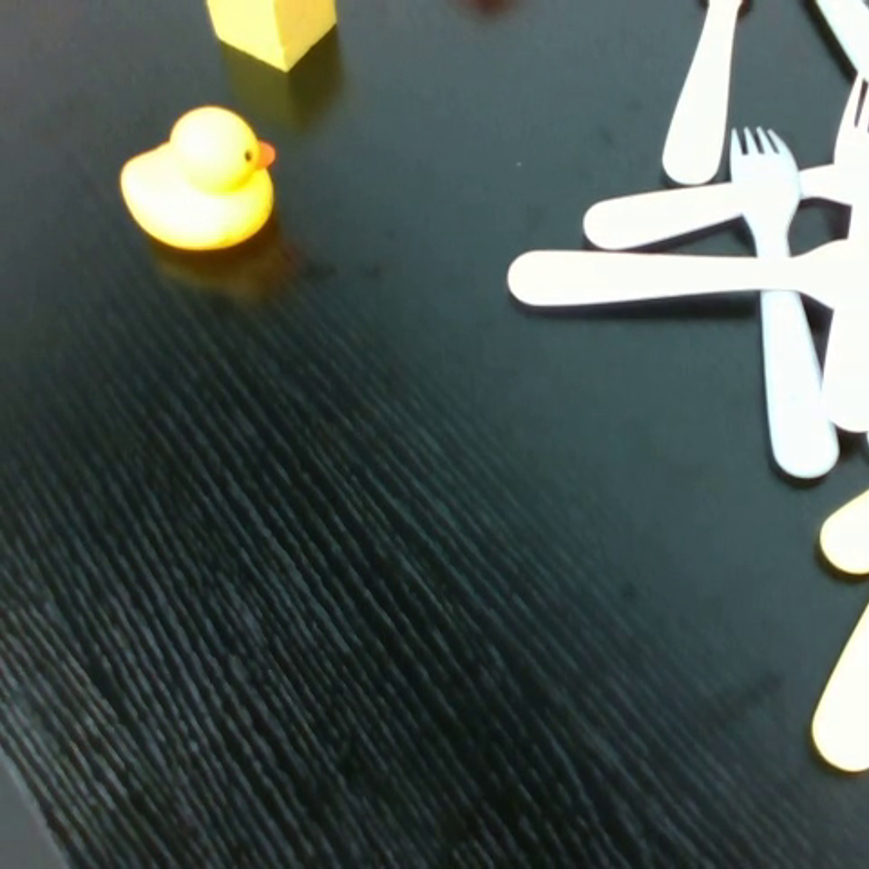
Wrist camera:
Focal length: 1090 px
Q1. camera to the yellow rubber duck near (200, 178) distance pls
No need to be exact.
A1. about 379 mm

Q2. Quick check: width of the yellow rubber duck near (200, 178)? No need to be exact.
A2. about 50 mm

